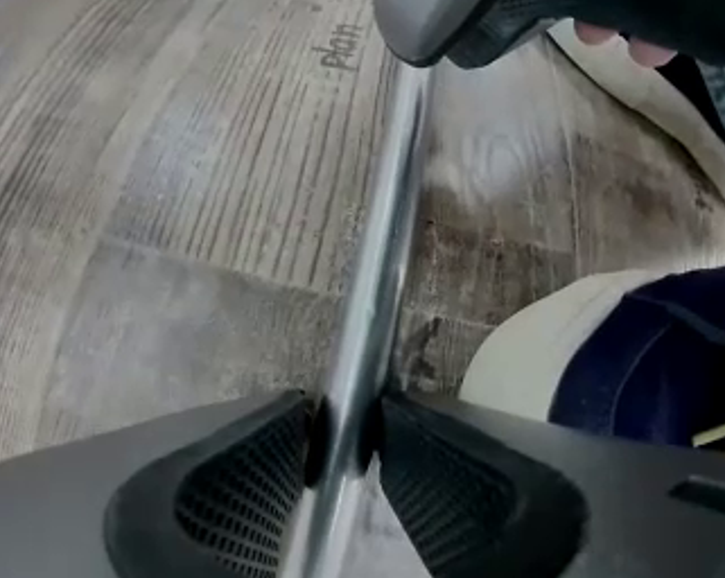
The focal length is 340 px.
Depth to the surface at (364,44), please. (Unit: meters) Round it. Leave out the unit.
0.14

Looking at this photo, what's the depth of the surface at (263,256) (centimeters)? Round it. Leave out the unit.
12

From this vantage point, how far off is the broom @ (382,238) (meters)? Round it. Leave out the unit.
0.12

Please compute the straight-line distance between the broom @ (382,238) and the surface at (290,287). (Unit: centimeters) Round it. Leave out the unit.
4

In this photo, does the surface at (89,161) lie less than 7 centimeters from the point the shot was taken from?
no

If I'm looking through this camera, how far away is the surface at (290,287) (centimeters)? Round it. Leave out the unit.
12

